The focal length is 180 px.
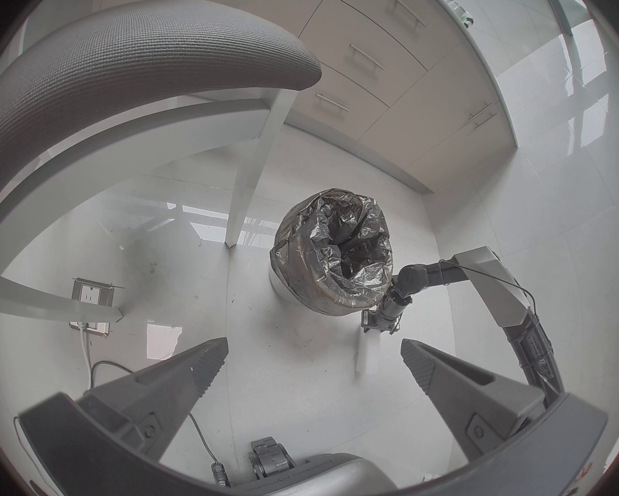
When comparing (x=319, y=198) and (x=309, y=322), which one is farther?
(x=309, y=322)

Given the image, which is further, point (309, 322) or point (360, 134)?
point (360, 134)

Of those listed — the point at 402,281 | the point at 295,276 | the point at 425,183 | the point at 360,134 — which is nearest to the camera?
the point at 295,276

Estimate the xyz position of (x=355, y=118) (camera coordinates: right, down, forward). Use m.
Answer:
(0.200, -0.565, 0.695)

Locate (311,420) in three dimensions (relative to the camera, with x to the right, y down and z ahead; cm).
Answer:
(0.4, 47.5, 38.7)

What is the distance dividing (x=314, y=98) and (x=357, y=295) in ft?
2.437

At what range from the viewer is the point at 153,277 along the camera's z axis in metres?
0.350

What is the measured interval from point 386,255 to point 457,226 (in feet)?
3.404

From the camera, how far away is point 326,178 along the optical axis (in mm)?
770

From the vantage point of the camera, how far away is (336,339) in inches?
20.46

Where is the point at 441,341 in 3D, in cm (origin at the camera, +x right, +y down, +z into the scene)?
(71.9, 50.6, 80.0)

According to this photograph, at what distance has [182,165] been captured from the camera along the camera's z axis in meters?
0.472

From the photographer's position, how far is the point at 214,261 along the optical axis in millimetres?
438

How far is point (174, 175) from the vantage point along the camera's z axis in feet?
1.477

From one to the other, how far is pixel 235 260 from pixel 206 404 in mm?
360

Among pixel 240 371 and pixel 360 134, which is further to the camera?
pixel 360 134

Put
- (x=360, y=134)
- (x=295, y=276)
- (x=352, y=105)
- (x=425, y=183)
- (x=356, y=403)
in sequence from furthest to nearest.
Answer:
(x=425, y=183) → (x=360, y=134) → (x=352, y=105) → (x=356, y=403) → (x=295, y=276)

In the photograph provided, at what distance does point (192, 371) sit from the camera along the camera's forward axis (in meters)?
0.061

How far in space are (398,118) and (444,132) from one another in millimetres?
273

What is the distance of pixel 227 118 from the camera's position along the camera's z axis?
4.93 inches

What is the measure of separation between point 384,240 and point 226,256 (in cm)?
39.2

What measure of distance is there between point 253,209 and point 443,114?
3.006 feet

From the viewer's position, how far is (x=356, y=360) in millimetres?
520
